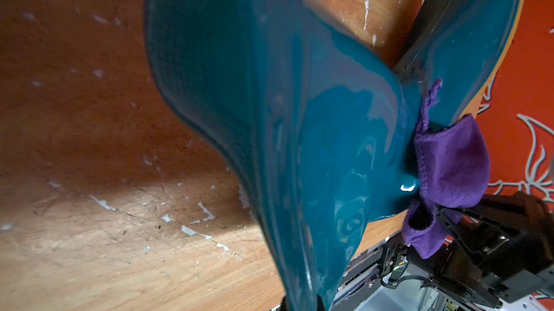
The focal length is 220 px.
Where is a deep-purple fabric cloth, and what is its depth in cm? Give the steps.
Location: (451, 150)
Edges: (418, 167), (489, 176)
Size in pixels = √((489 − 418)² + (176 − 167)²) = 72 px
True size ≈ 6.5 cm
Distance from the camera = focal length × true size ÷ size in pixels = 220 × 6.5 ÷ 72 = 19.9 cm
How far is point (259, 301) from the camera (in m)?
0.211
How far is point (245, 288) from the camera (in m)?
0.193
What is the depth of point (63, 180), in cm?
9.9
